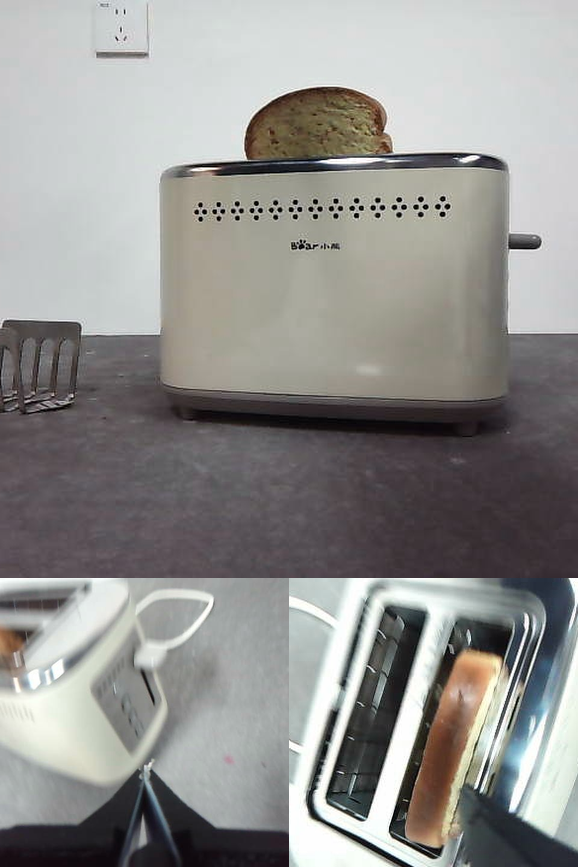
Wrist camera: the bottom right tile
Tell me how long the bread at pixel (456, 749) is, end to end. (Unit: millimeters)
109 millimeters

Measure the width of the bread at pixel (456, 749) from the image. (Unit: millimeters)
25 millimeters

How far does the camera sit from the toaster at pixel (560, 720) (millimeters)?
258 millimeters

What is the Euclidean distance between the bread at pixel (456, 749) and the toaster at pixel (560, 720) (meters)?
0.071 meters

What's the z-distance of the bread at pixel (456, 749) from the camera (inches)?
9.2 inches

